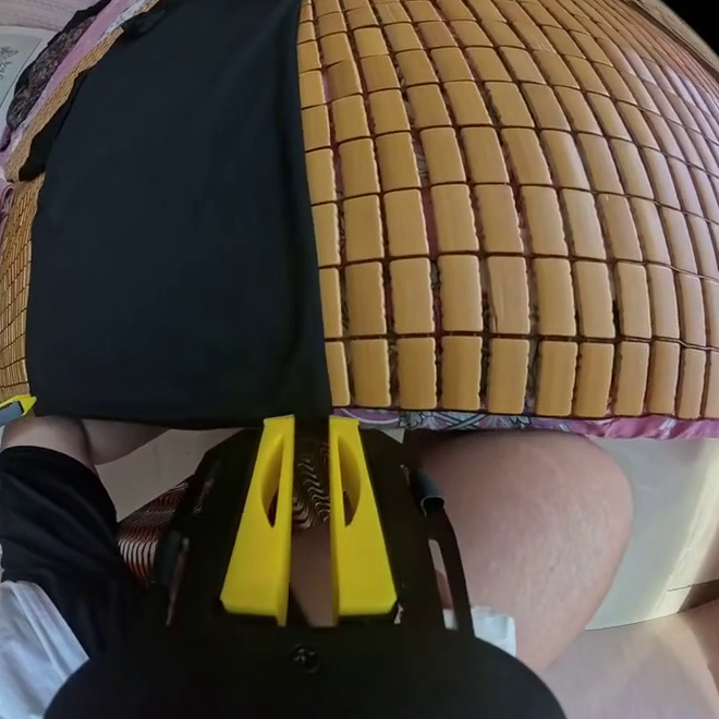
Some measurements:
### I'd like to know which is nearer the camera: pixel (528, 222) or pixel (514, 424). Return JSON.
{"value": "pixel (528, 222)"}

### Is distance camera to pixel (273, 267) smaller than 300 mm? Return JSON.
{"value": true}

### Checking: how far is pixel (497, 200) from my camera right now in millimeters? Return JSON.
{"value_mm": 156}

